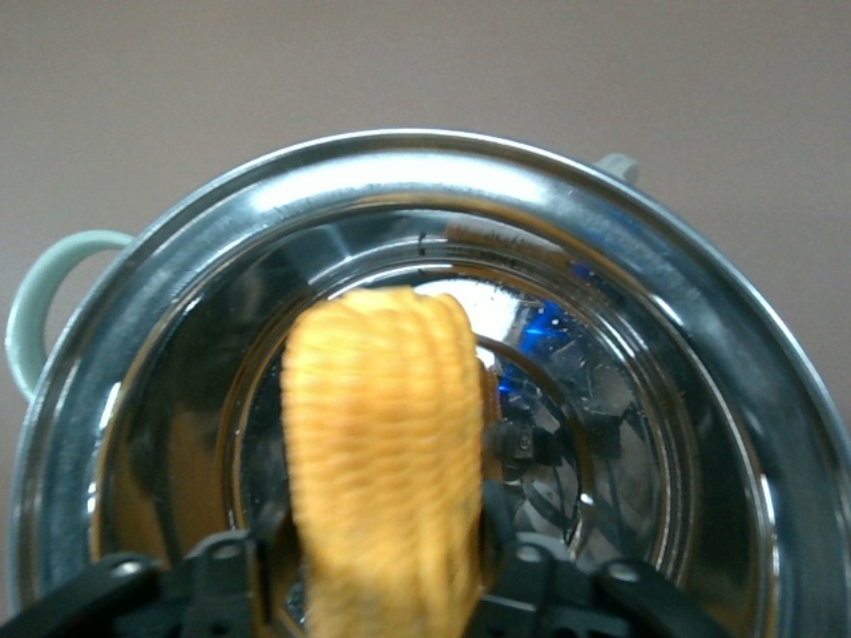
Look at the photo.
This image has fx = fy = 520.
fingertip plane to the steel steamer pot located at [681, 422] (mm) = 9
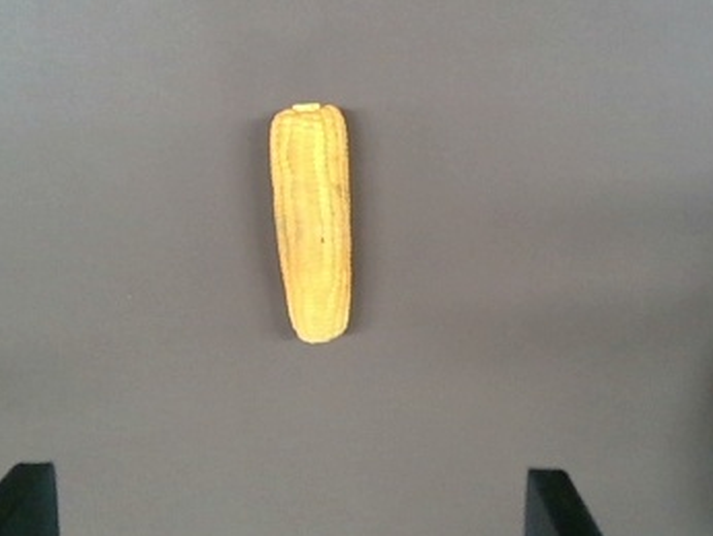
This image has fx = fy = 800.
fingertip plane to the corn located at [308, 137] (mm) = 339
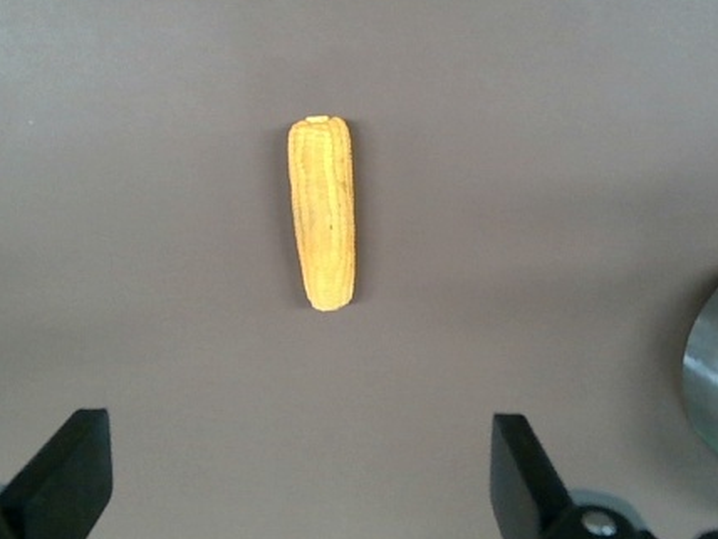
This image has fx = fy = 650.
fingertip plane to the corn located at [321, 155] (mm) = 339
